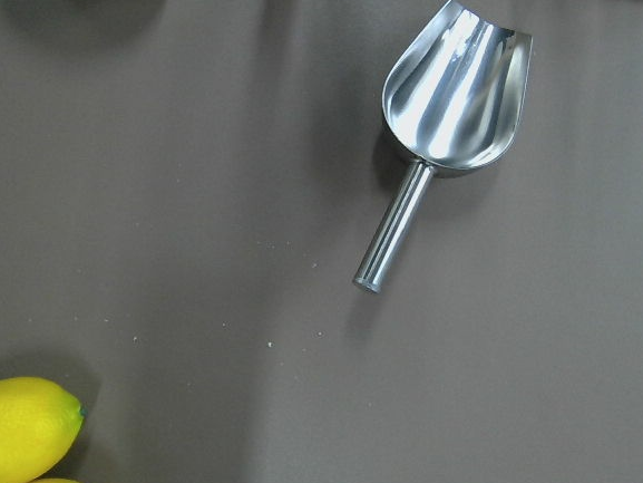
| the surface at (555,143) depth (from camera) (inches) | 15.5 |
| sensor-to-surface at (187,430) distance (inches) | 14.5 |
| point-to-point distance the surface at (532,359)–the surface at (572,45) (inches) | 9.7 |
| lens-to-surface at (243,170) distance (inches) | 15.2 |
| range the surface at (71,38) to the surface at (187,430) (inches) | 12.1 |
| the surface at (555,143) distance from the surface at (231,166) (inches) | 9.8 |
